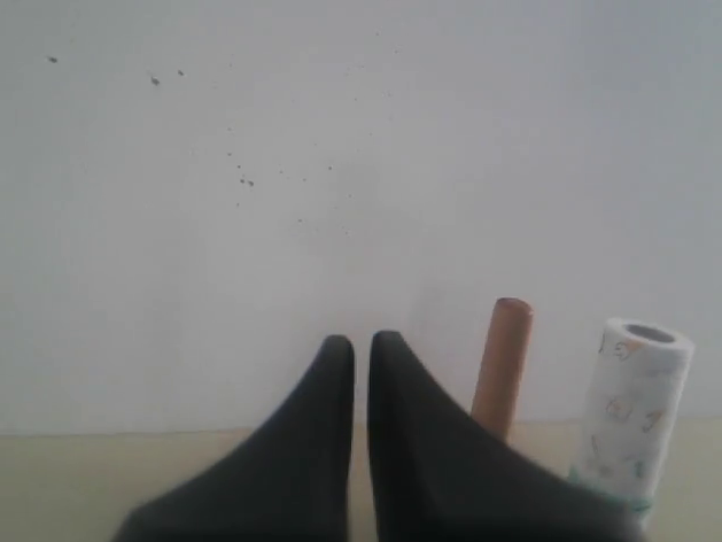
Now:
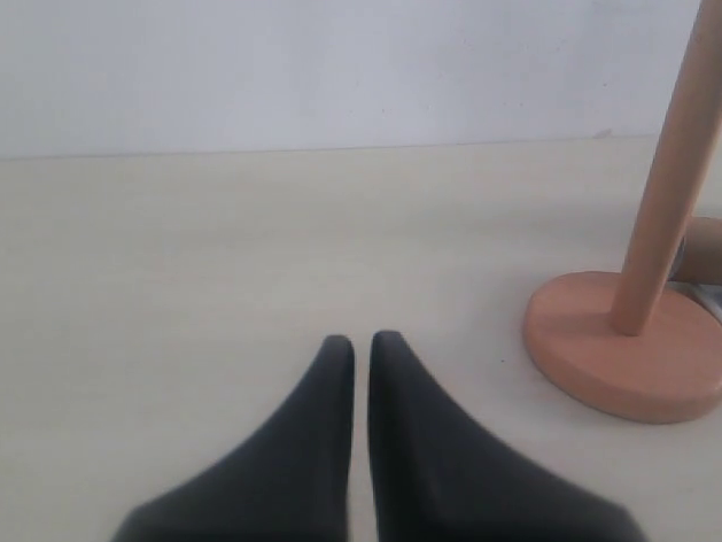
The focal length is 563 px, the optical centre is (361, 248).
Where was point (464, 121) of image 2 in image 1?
hidden
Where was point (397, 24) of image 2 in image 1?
[252, 330]
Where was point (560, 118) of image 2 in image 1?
hidden
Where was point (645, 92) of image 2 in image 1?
[458, 388]
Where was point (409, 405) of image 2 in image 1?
on the gripper
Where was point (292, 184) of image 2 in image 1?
[131, 483]
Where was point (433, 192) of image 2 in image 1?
hidden
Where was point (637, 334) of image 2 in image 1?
out of view
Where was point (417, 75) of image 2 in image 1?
[267, 369]
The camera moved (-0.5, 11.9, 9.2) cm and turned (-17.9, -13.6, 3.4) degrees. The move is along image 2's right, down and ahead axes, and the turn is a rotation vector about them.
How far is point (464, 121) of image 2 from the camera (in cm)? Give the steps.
In image 1: hidden, so can't triangulate
Estimated depth ≈ 66.4 cm
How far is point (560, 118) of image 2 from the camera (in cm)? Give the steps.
In image 1: hidden, so can't triangulate
Estimated depth ≈ 67.4 cm
